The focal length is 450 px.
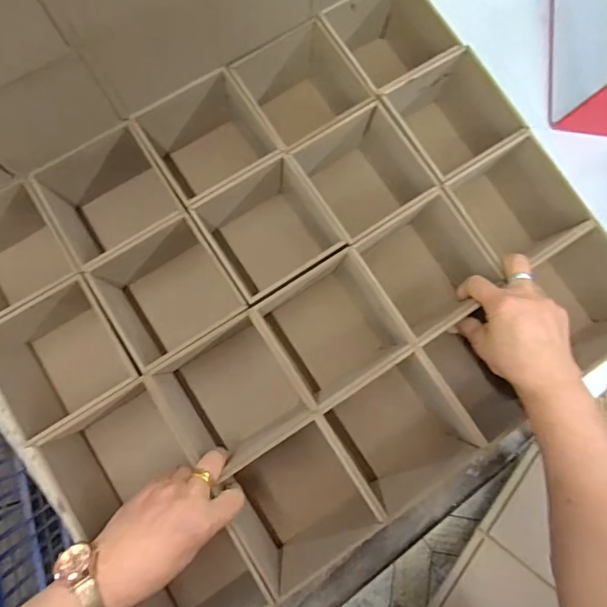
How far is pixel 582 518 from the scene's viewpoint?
0.34 meters

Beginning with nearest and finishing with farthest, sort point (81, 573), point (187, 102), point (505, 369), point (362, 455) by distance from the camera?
1. point (81, 573)
2. point (505, 369)
3. point (187, 102)
4. point (362, 455)

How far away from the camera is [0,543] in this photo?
822mm

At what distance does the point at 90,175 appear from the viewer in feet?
1.51

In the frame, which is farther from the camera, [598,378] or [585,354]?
[598,378]

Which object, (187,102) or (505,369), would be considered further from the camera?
(187,102)

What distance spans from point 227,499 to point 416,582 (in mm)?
250

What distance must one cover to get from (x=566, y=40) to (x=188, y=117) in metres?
0.46

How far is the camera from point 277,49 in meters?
0.47

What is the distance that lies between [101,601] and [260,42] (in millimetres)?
500

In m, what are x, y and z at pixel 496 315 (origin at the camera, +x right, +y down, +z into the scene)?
(0.170, 0.009, 0.404)

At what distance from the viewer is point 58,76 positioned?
44.2cm

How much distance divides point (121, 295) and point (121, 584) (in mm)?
271

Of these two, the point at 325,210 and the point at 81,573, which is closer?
the point at 81,573

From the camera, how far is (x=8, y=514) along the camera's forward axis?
2.728ft

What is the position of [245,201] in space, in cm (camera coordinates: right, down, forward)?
(-6.6, -11.7, 49.9)

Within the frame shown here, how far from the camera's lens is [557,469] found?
35.5 cm

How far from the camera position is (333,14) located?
0.46 meters

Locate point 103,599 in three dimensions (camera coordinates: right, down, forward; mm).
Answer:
(-141, 206, 323)

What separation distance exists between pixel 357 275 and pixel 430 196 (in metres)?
0.11

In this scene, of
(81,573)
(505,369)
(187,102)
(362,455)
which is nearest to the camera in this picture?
(81,573)

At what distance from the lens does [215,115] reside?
0.50 meters

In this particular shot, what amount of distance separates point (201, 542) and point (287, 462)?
0.485ft
